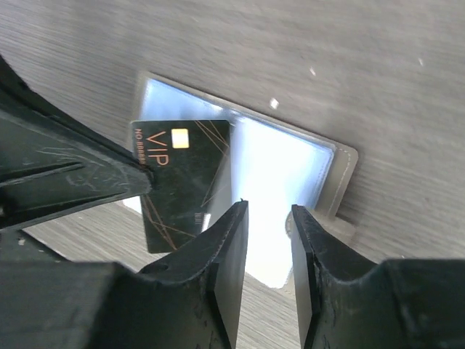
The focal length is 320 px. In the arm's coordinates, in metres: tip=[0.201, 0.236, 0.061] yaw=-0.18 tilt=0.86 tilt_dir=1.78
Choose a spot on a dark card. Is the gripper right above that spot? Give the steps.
Dark card: pixel (182, 148)
Where the gripper would land: (294, 198)
Error right in the image ≈ -0.055 m
Error up in the image ≈ 0.029 m
Image right, in the arm's axes = (cos(yaw), sin(yaw)) = (cos(-0.18), sin(-0.18)) = (0.984, -0.179)
Image up, in the arm's axes = (-sin(yaw), cos(yaw)) = (0.179, 0.984)
Move = error right × image right + error up × image up = -0.055 × (0.984, -0.179) + 0.029 × (0.179, 0.984) = (-0.049, 0.038) m
New position = tip + move = (0.201, 0.236) + (-0.049, 0.038) = (0.152, 0.274) m
Distance to move = √((-0.049)² + 0.038²) = 0.062 m
Lined up (within 0.02 m)? 0.062 ≥ 0.02, so no
